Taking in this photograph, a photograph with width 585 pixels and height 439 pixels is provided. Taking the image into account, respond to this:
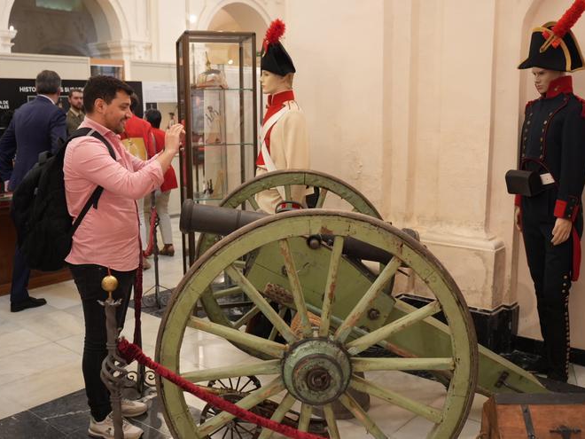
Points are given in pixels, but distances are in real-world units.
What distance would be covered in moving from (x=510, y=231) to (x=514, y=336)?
728 millimetres

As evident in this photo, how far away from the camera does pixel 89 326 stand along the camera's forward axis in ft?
9.94

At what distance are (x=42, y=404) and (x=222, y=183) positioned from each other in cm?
231

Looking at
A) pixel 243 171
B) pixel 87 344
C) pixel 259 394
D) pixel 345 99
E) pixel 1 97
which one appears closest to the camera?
pixel 259 394

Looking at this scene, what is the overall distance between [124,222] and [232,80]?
2541mm

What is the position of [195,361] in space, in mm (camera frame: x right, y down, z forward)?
(-627, 917, 4171)

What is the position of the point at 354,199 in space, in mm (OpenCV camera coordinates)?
(356, -118, 3727)

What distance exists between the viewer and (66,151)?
2909 mm

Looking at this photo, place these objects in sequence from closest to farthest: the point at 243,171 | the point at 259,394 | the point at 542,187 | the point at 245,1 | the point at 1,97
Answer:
the point at 259,394, the point at 542,187, the point at 243,171, the point at 1,97, the point at 245,1

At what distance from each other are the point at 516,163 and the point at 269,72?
1.67m

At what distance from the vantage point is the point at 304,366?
2488mm

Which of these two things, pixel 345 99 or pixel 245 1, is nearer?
pixel 345 99

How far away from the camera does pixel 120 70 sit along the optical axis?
9.64 metres

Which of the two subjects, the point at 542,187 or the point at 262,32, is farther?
the point at 262,32

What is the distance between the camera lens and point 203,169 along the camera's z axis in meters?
5.20

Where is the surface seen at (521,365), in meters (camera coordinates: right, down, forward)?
(1.44, 0.92, 4.06)

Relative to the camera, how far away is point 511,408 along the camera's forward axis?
2669mm

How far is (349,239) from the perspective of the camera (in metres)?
2.84

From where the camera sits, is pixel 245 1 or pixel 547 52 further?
pixel 245 1

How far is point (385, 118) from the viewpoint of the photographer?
436 cm

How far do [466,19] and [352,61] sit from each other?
80 centimetres

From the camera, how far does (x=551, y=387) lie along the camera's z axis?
147 inches

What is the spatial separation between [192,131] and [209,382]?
2.55m
